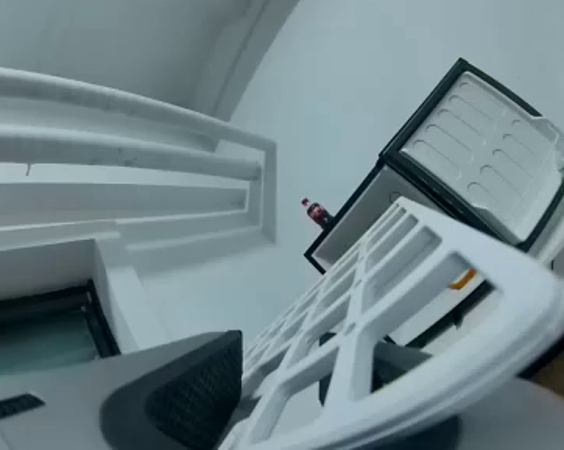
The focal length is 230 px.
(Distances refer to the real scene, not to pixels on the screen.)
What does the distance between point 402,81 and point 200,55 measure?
5.804 feet

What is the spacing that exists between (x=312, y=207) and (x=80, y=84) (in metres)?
0.920

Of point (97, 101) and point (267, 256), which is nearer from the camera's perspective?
point (97, 101)

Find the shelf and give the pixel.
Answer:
[435, 295]

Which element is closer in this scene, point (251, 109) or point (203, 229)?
point (203, 229)

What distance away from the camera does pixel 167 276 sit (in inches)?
36.05

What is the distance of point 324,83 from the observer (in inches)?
48.01

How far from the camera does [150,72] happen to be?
5.305 ft

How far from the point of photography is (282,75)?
1.402 metres

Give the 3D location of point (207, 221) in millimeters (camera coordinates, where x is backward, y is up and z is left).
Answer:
(-1343, 18, 433)

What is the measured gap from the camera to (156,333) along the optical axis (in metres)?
0.660

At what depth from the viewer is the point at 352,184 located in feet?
3.796

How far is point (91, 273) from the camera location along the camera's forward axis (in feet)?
2.767

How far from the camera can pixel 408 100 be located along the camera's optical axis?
3.141 feet

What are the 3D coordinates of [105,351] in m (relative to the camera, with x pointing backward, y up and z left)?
(-0.727, -0.492, 0.685)

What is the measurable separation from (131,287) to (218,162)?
79.6cm

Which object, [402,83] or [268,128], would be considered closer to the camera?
[402,83]

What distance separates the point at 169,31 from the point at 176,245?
174.7cm
